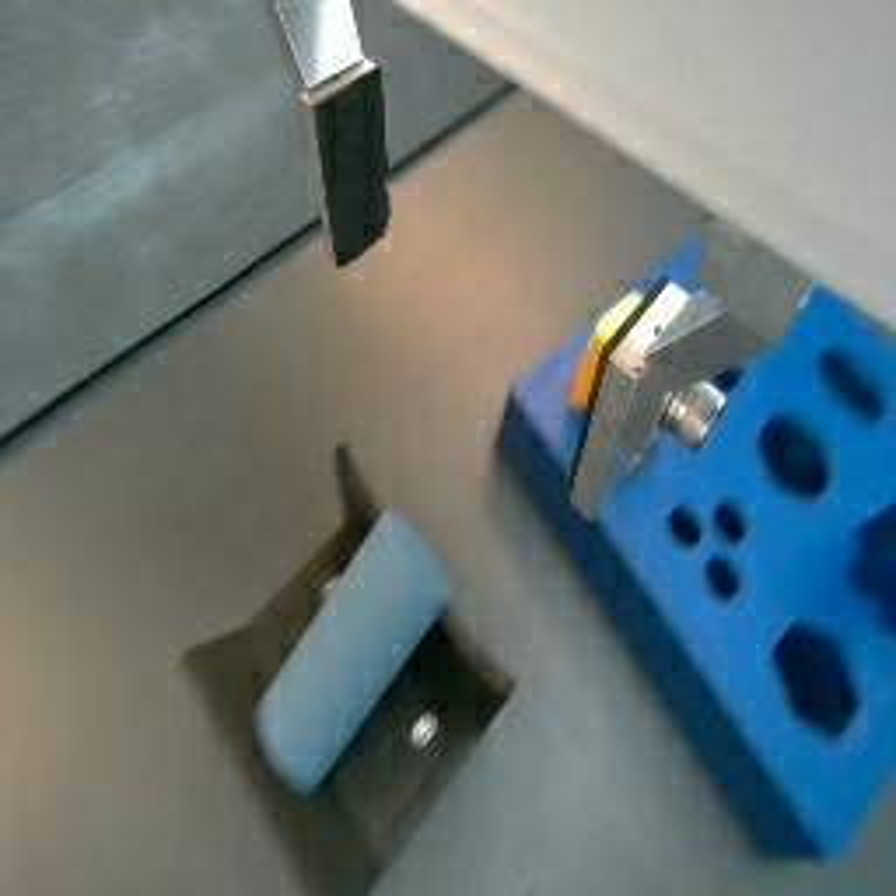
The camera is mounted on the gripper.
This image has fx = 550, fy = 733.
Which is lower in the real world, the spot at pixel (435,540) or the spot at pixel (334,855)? The spot at pixel (435,540)
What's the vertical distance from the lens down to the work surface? 0.313 metres
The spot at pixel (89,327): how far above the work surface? 0.021 metres
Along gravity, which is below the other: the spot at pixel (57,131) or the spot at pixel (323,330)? The spot at pixel (323,330)
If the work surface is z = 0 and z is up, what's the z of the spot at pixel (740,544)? 0.049 metres
